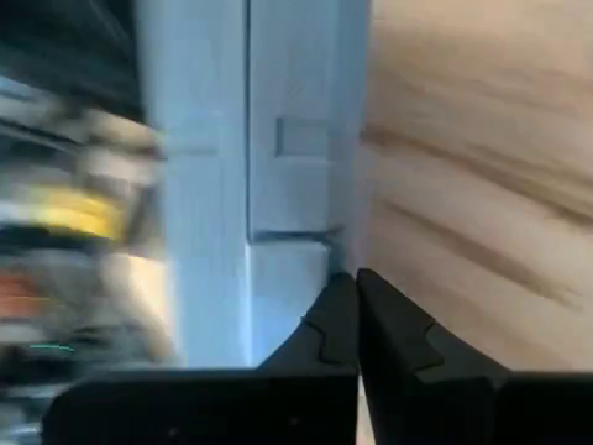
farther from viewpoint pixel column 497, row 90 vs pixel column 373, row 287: Pixel column 497, row 90.
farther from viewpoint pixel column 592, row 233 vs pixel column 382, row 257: Pixel column 382, row 257.
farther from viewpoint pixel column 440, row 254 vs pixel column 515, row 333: Pixel column 440, row 254.
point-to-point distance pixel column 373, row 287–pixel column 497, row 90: 12.0cm.
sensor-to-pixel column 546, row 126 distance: 14.8cm.
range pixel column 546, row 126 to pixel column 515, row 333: 8.3cm.
